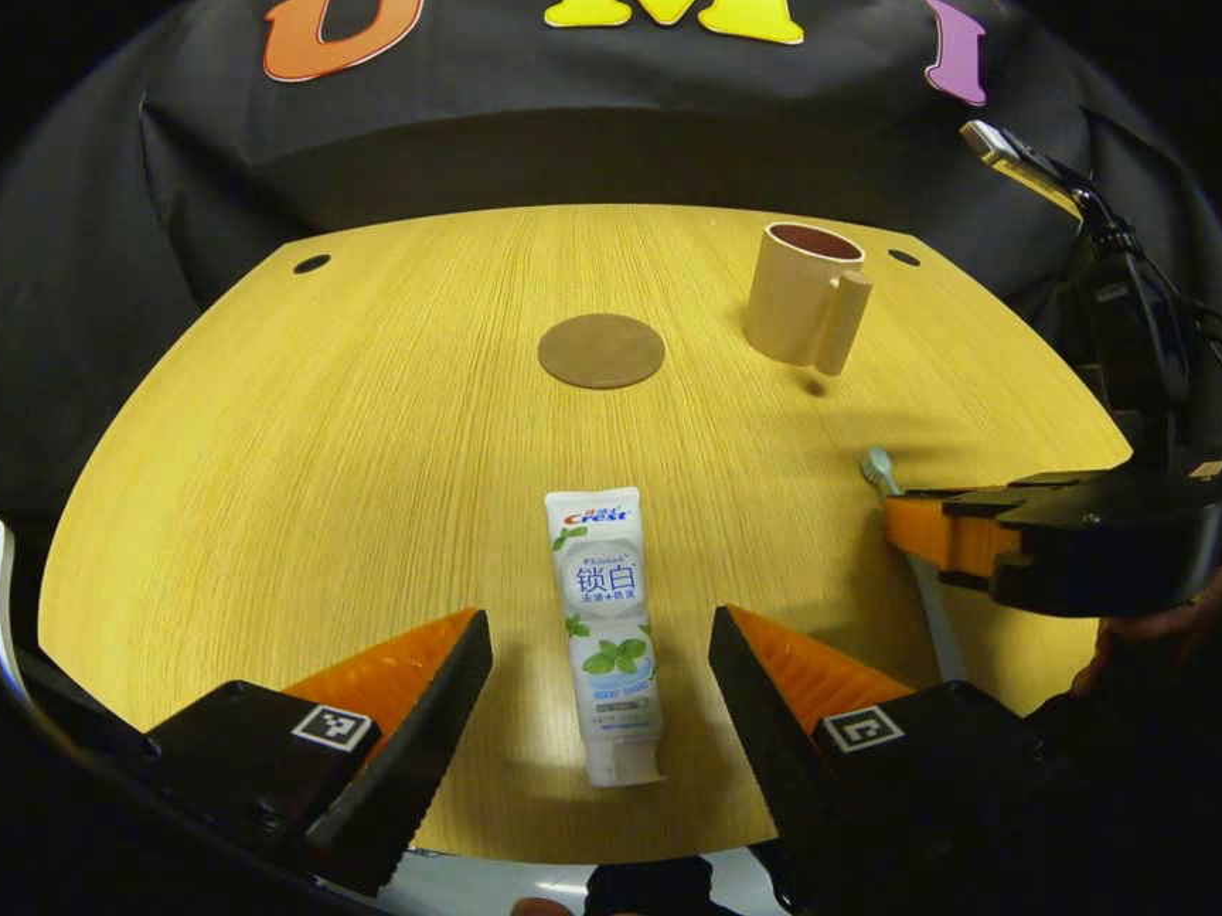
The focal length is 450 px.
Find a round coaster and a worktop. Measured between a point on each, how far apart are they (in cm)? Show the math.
Round coaster: at (601, 350), depth ≈ 30.4 cm
Worktop: at (303, 486), depth ≈ 21.8 cm
Offset across the image ≈ 19.8 cm
Depth offset = 30.4 - 21.8 = 8.6 cm
Distance = sqrt(offset across the image^2 + depth offset^2) = sqrt(19.8^2 + 8.6^2) = 21.6 cm
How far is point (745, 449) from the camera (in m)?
0.25
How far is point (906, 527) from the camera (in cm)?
17.3
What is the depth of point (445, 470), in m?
0.23
